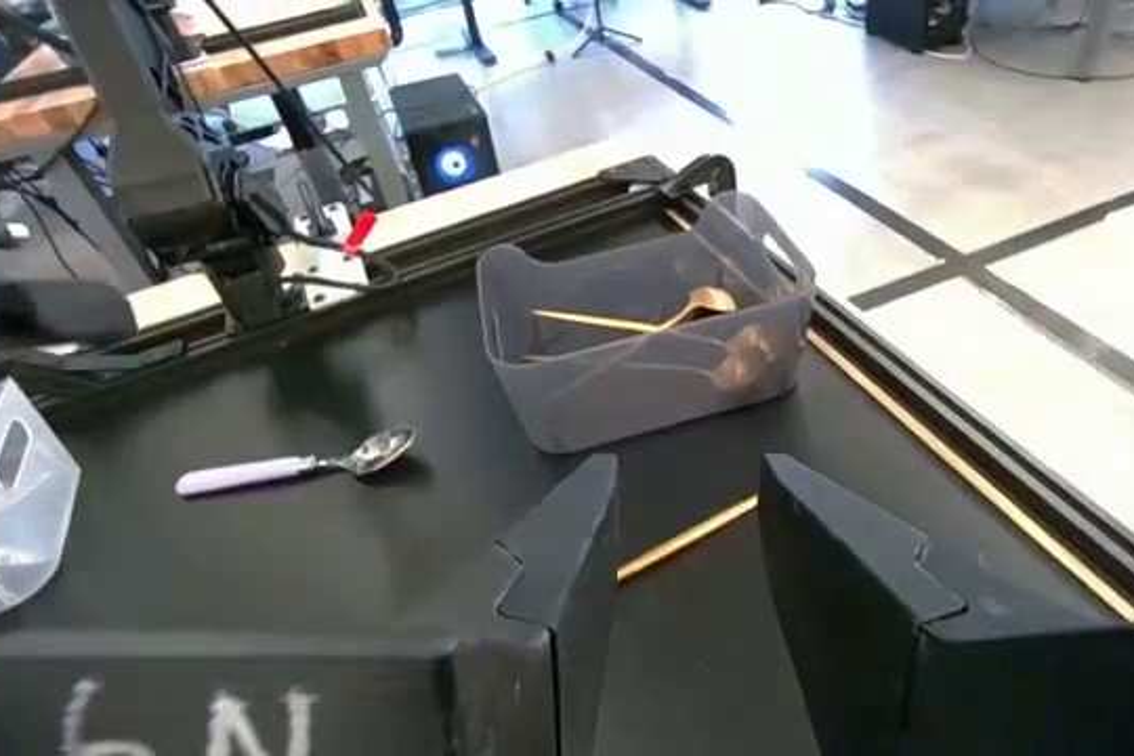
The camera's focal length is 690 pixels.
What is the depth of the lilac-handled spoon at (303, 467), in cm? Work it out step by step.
Actual size ≈ 15.9 cm
Endpoints: (177, 494), (410, 446)
Size in pixels = √((410 − 177)² + (494 − 446)²) = 238 px
Depth = focal length × actual size / size in pixels = 690 × 15.9 / 238 = 46.1 cm
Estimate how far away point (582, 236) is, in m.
0.62
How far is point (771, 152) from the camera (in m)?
2.51
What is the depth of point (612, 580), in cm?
9.4
